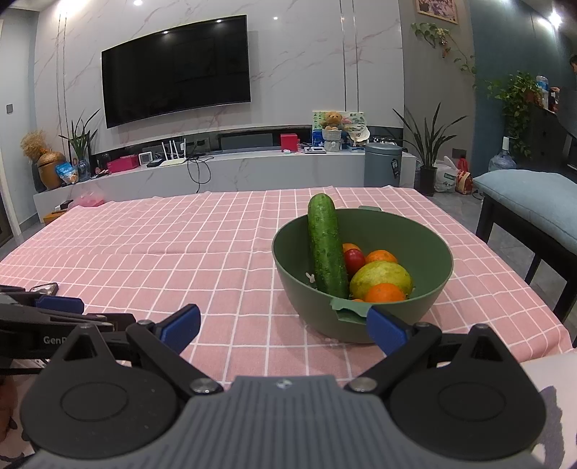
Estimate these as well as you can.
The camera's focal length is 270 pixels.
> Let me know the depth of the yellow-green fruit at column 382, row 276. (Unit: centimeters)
25.5 centimeters
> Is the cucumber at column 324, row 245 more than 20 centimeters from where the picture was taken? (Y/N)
Y
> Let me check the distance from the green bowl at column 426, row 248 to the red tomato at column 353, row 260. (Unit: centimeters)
9.1 centimeters
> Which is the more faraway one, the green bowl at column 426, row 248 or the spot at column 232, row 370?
the green bowl at column 426, row 248
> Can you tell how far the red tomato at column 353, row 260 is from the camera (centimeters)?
30.0 centimeters
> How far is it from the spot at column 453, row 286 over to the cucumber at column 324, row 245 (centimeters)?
19.7 centimeters
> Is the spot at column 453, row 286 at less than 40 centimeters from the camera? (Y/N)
Y
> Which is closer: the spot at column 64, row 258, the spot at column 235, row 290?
the spot at column 235, row 290
